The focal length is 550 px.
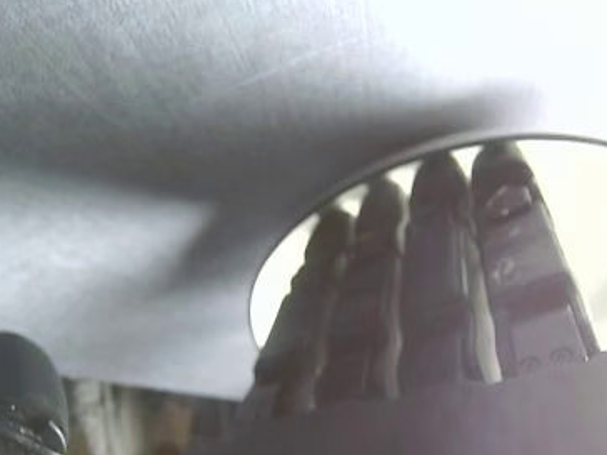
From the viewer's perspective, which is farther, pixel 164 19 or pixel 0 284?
pixel 0 284

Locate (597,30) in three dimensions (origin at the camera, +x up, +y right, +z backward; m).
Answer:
(0.053, 0.080, -0.161)

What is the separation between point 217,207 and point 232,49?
0.070 m

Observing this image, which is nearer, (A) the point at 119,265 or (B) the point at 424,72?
(B) the point at 424,72

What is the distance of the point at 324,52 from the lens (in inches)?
5.75

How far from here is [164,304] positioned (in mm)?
265

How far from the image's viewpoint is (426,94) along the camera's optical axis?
0.169m

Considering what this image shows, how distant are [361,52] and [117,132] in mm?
68

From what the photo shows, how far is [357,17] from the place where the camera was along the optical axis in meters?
0.139

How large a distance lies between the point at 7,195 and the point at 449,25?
134mm

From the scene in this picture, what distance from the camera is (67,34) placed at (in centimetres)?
12.6

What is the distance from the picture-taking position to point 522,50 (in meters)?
0.161

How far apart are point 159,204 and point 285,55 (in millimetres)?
72

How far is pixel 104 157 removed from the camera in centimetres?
16.3

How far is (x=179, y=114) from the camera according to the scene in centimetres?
15.4

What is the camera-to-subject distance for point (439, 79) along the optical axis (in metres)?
0.164

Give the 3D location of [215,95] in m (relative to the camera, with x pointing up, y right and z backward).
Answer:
(0.034, -0.023, -0.151)

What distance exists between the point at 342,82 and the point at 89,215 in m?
0.094

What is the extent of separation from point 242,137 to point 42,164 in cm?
5.7

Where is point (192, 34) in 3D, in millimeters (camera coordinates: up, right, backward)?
(43, -25, -133)

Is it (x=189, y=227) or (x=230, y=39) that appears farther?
(x=189, y=227)
